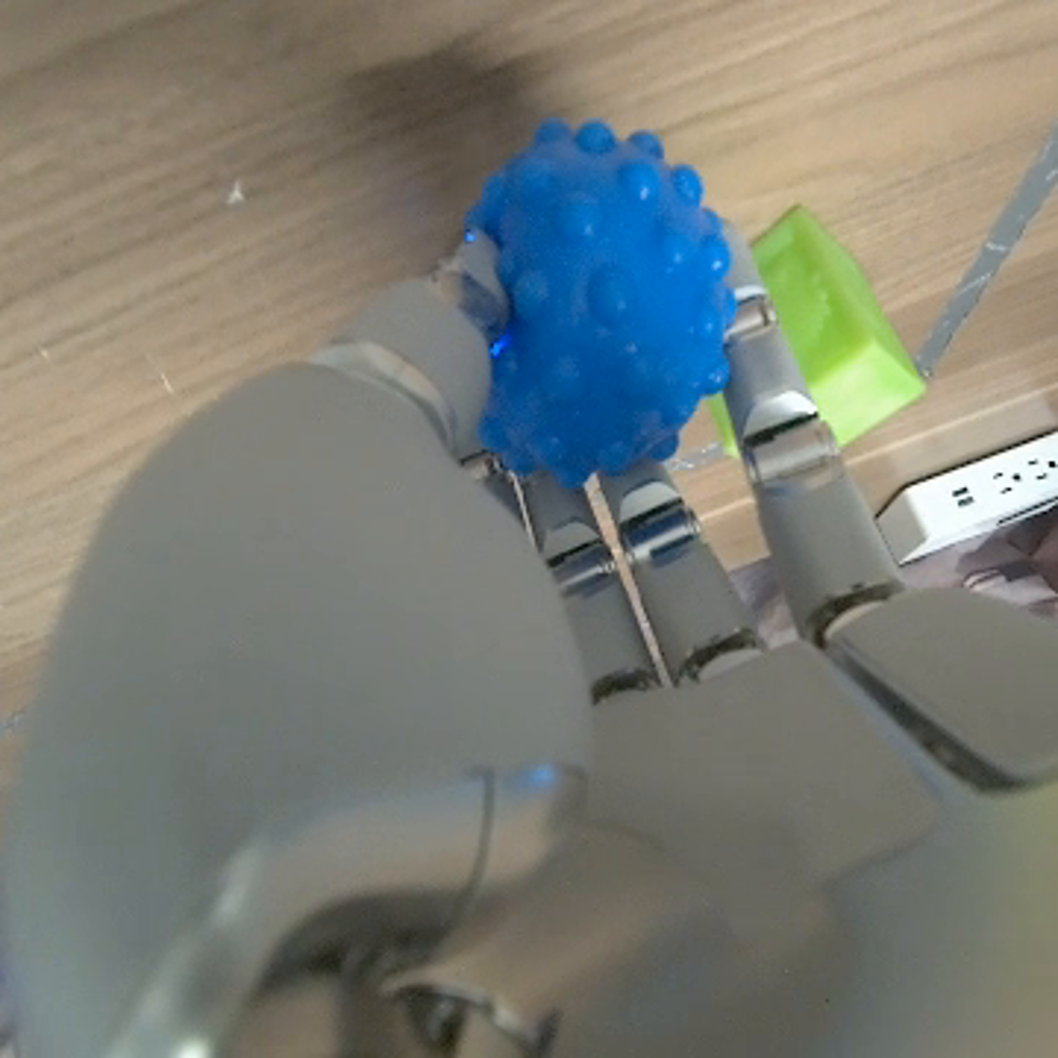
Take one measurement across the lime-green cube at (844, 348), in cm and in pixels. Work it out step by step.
True span ≈ 7.0 cm
Opposite edges: (774, 225), (885, 419)
Span in the image = √((885 − 774)² + (419 − 225)²) = 224 px
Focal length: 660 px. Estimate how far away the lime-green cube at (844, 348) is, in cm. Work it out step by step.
Distance = focal length × true span ÷ span in the image = 660 × 7.0 ÷ 224 = 20.6 cm
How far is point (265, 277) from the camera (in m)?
0.17
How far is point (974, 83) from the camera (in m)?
0.18
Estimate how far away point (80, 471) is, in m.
0.20
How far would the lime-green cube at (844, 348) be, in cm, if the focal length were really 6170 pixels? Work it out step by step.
Distance = focal length × true span ÷ span in the image = 6170 × 7.0 ÷ 224 = 192.8 cm
